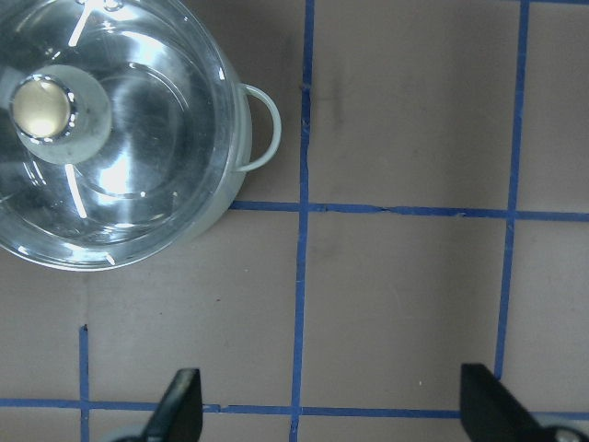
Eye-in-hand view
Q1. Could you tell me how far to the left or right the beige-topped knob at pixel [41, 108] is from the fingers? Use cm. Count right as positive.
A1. -17.8

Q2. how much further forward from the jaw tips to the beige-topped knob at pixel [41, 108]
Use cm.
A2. 12.8

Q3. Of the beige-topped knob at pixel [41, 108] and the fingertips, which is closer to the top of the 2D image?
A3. the beige-topped knob at pixel [41, 108]

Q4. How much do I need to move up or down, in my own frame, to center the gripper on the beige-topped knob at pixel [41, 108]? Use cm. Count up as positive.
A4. 12.1

